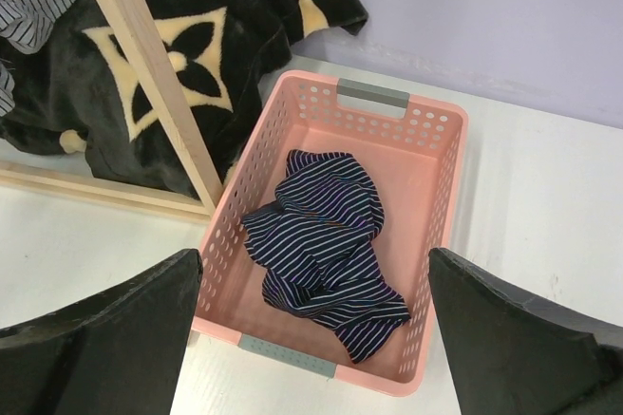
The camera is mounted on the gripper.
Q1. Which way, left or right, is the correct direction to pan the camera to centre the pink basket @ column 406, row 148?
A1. right

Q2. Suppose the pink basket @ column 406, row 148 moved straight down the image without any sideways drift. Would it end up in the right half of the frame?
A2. yes

